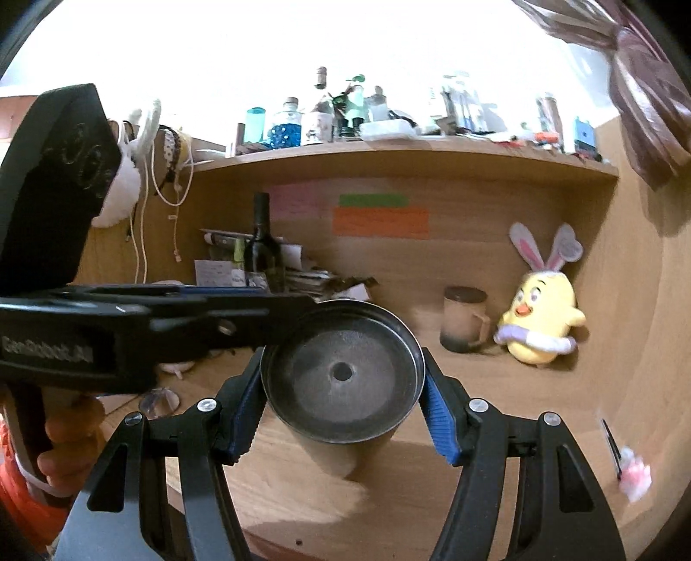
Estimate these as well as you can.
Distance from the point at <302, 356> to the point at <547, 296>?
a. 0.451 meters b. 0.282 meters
a. 0.451 meters
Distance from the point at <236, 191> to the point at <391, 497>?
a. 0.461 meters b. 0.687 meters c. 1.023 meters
b. 0.687 meters
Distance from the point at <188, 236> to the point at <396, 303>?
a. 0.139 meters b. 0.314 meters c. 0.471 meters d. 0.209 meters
c. 0.471 meters
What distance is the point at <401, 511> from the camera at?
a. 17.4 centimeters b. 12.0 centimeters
a. 17.4 centimeters
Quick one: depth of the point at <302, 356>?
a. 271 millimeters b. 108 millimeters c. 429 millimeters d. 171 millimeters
b. 108 millimeters
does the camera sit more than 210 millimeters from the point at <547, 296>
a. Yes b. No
a. Yes
